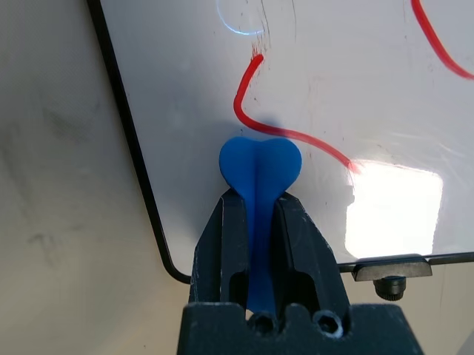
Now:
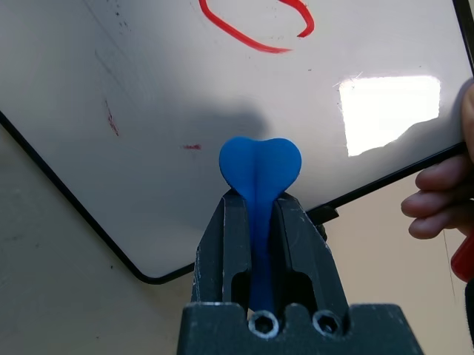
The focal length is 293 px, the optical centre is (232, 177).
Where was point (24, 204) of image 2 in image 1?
[109, 216]
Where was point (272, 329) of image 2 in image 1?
on the gripper
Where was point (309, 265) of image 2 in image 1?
on the gripper
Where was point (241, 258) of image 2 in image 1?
on the gripper
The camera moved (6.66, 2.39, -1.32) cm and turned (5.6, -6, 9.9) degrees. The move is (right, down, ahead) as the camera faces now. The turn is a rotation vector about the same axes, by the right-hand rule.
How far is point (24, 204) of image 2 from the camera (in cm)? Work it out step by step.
In image 1: (109, 216)
Lens distortion: small
With the camera's turn undone = (109, 216) rotated by (-5.6, 6, -9.9) degrees = (152, 261)
Parallax in x = 152 - 24 = 128 px
Pixels from centre = 152 - 232 = -80 px
Depth = (focal length · move right - pixels from centre · move ahead) / parallax = (293 · 6.66 - (-80) · (-1.32)) / 128 = (1951.38 - 105.6) / 128 = 1845.78 / 128 = 14.4 cm
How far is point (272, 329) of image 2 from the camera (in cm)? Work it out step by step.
In image 1: it moves with the camera, so can't triangulate
Depth by eye ≈ 6.3 cm
